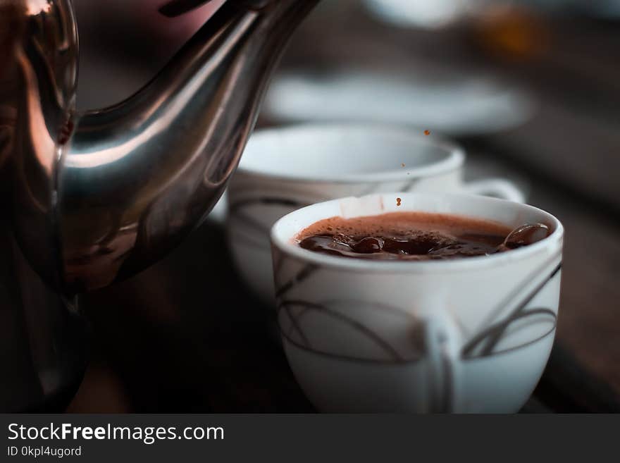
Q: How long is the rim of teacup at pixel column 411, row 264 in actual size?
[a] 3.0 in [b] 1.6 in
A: a
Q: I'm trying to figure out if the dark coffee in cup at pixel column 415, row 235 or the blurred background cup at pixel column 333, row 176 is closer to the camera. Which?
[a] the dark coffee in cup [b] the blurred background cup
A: a
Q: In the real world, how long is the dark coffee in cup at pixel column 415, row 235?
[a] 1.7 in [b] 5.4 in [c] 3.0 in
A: c
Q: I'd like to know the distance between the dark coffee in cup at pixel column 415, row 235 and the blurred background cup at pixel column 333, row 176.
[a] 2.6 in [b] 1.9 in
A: a
